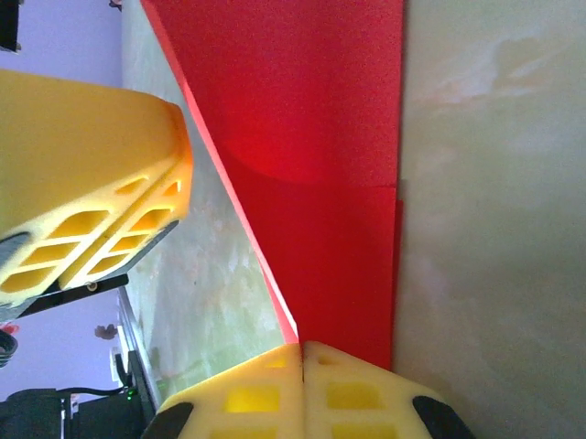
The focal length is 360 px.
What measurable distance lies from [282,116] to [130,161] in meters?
0.036

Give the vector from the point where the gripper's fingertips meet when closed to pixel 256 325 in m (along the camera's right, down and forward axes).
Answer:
(-0.018, 0.007, 0.054)

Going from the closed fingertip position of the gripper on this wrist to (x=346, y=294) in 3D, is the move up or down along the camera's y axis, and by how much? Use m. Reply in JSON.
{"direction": "up", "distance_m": 0.018}

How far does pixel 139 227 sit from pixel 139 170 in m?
0.030

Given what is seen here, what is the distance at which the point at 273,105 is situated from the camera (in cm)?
8.7

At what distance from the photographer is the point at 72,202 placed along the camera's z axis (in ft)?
0.231

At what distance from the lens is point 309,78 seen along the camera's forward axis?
0.085 m

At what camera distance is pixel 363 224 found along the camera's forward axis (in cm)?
8.3

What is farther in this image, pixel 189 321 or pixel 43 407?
pixel 43 407

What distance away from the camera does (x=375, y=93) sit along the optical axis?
7.9cm

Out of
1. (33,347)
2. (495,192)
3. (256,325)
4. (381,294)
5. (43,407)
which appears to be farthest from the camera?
(33,347)

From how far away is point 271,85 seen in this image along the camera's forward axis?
0.283 ft

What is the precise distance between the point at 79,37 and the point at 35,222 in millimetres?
642

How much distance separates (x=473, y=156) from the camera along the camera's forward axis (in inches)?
2.55

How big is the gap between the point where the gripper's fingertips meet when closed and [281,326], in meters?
0.036

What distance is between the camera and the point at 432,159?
0.238 feet

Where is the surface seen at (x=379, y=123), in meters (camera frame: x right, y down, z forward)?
(0.019, -0.022, 0.080)

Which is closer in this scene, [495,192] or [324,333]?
[495,192]

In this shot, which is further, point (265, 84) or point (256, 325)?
point (256, 325)

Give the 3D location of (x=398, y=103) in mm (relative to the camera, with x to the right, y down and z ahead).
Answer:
(23, -26, 78)

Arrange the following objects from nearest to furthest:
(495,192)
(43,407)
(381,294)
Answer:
(495,192), (381,294), (43,407)

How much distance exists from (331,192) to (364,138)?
15mm

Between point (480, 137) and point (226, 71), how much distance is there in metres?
0.059

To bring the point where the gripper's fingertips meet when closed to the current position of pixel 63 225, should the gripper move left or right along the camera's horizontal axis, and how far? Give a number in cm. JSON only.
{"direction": "left", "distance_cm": 5.4}

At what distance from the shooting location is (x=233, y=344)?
0.553ft

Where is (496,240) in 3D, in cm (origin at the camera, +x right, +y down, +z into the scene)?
(3.5, 0.3, 6.1)
